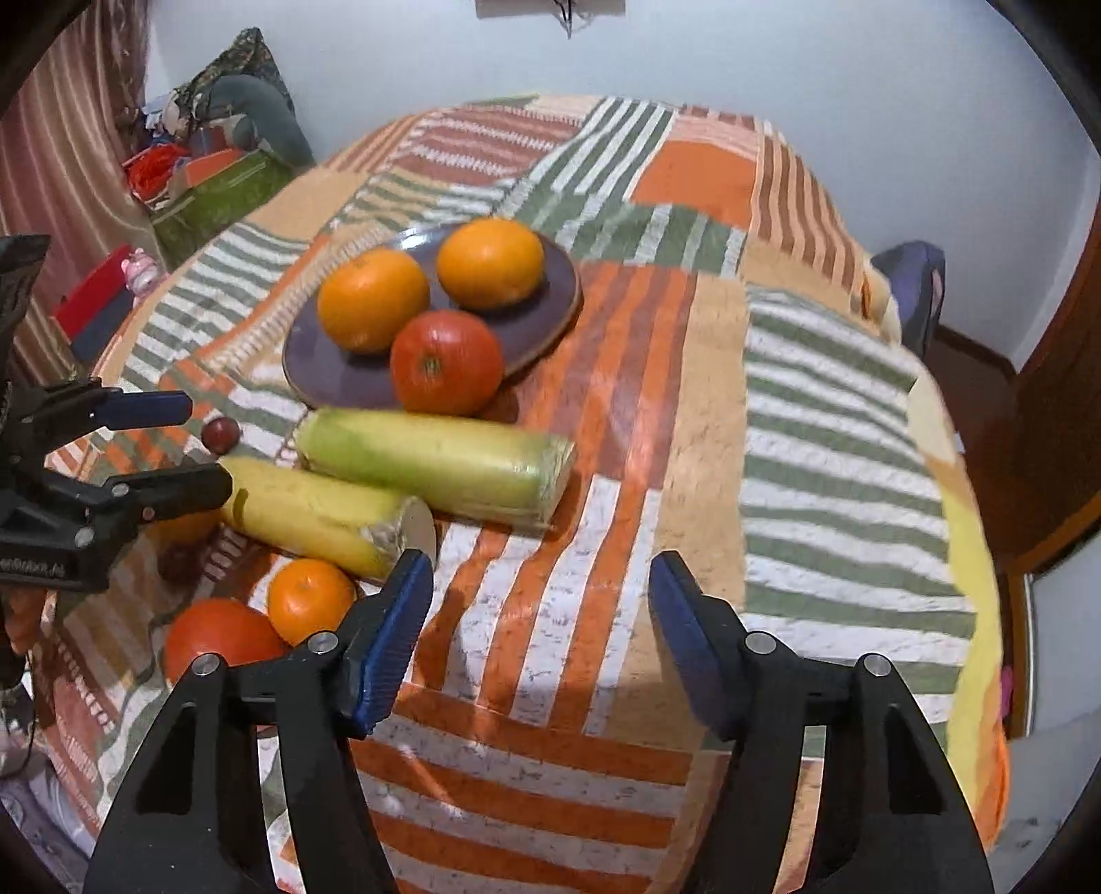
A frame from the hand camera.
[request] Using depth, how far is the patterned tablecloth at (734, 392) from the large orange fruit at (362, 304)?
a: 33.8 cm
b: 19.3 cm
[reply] b
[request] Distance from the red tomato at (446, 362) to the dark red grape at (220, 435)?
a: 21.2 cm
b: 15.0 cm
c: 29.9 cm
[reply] b
